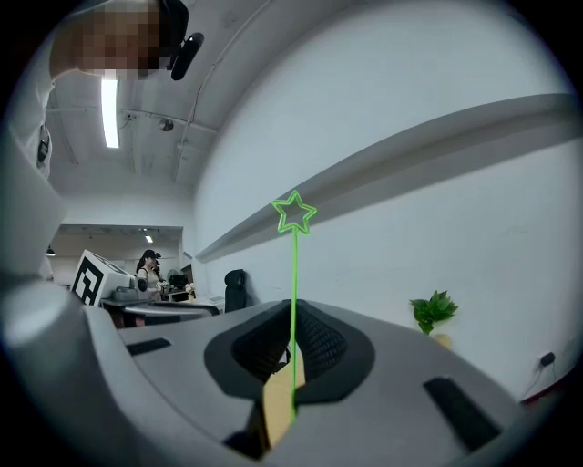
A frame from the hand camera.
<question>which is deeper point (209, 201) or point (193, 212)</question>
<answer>Point (193, 212)</answer>
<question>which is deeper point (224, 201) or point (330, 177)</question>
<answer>Point (224, 201)</answer>
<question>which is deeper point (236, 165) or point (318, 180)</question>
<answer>Point (236, 165)</answer>
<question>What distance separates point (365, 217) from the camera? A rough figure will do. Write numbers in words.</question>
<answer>Fifty-six centimetres</answer>
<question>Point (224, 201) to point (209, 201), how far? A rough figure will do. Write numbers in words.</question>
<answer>Sixty centimetres</answer>
